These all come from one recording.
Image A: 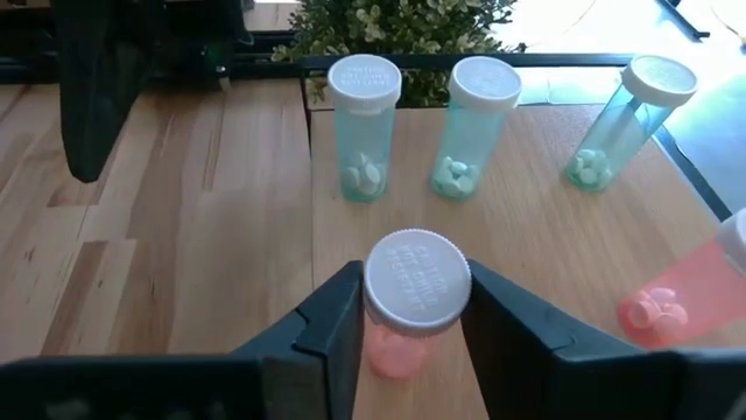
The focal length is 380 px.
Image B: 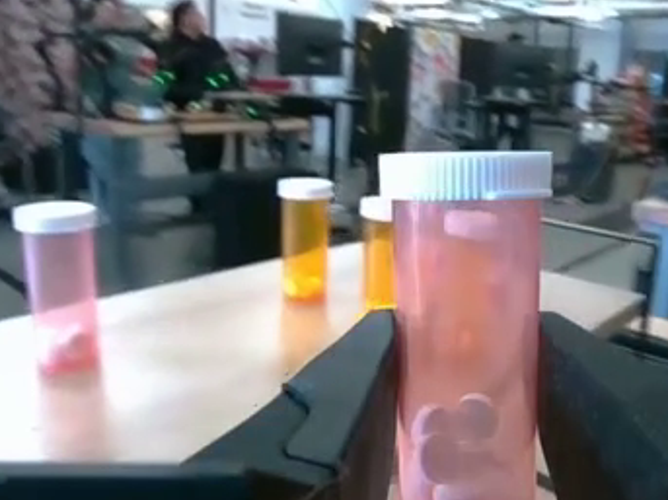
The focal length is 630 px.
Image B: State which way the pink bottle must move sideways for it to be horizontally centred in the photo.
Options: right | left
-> right
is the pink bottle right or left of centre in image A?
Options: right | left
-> right
